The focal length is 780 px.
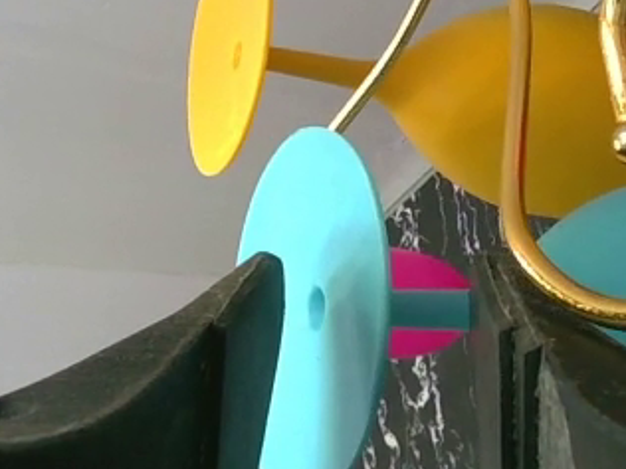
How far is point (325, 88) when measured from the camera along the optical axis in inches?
27.84

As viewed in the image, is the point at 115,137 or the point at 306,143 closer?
the point at 306,143

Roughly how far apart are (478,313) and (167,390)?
6.0cm

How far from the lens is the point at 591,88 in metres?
0.250

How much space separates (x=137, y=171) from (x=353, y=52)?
0.277m

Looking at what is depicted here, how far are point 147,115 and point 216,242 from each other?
27.1cm

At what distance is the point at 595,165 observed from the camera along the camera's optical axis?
0.849 ft

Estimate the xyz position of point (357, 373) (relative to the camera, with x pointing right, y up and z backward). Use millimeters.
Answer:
(8, -24, -140)

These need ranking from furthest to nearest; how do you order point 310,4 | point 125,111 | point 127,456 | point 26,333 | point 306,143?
point 26,333 > point 125,111 > point 310,4 > point 306,143 > point 127,456

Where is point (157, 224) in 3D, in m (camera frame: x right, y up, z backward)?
(-0.175, 0.013, -0.920)

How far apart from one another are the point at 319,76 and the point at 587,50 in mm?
92

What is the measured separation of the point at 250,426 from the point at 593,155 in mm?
184

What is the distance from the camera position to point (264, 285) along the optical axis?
0.422ft

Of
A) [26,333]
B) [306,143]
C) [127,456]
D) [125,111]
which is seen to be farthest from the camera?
[26,333]

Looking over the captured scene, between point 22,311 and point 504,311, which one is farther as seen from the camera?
point 22,311

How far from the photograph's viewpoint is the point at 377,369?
0.133 metres

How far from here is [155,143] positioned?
77.3cm

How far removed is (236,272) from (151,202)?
0.762 metres

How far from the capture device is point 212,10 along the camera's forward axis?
9.95 inches

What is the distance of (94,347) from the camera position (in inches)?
38.19

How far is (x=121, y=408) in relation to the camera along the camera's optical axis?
7.7 centimetres

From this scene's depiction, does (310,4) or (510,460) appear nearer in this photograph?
(510,460)

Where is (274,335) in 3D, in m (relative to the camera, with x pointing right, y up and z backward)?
(-0.006, -0.017, -0.136)
